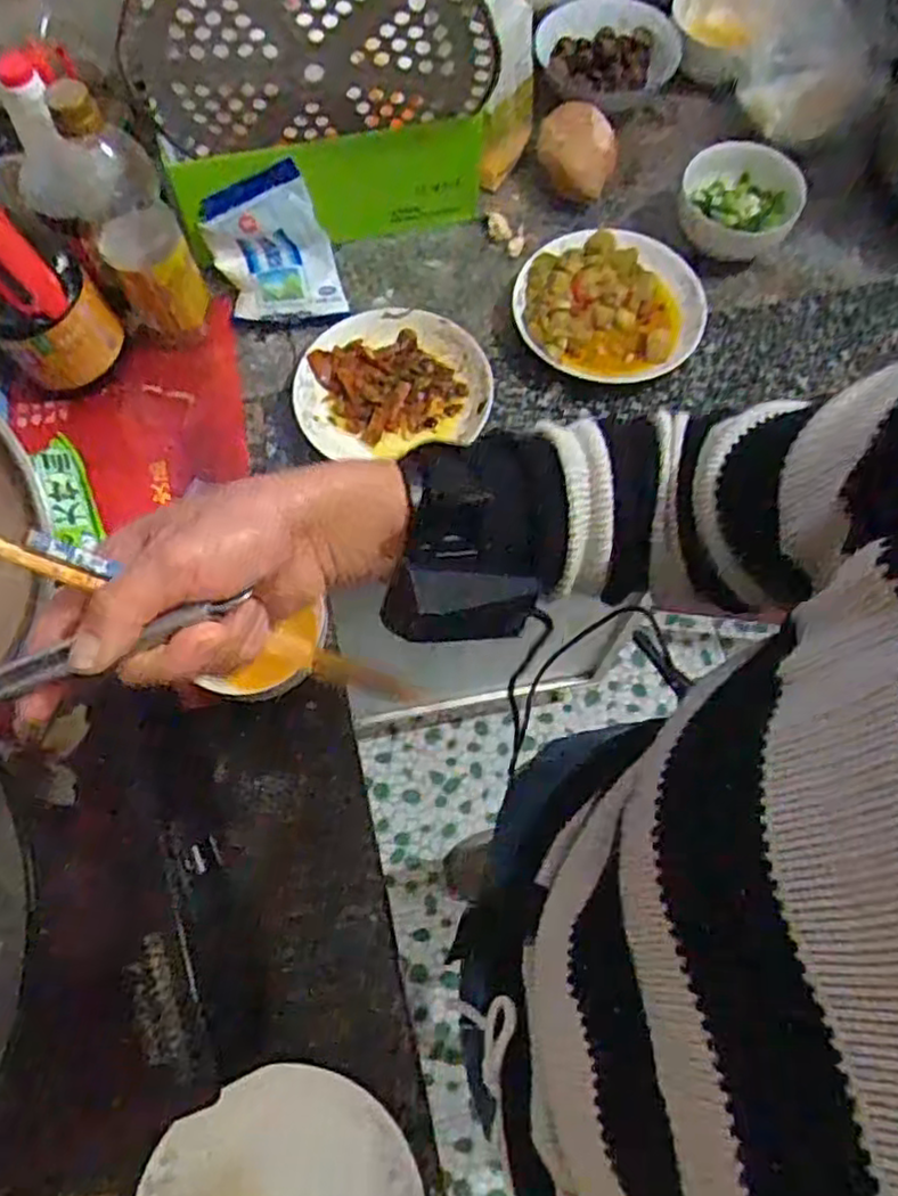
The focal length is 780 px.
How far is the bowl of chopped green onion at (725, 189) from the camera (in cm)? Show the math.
Opposite edges: (677, 202), (806, 202)
Actual size: about 12.8 cm
Size in pixels = 806 - 677 = 129 px
Depth = focal length * actual size / size in pixels = 780 * 12.8 / 129 = 77.4 cm
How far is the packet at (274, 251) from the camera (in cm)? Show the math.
Opposite edges: (264, 170), (327, 318)
Actual size: about 15.3 cm
Size in pixels = sqrt((327 - 264)^2 + (318 - 170)^2) = 161 px
Depth = focal length * actual size / size in pixels = 780 * 15.3 / 161 = 74.1 cm
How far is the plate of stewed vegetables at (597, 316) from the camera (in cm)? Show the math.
Opposite edges: (510, 307), (707, 307)
Actual size: about 19.0 cm
Size in pixels = 707 - 510 = 197 px
Depth = focal length * actual size / size in pixels = 780 * 19.0 / 197 = 75.2 cm
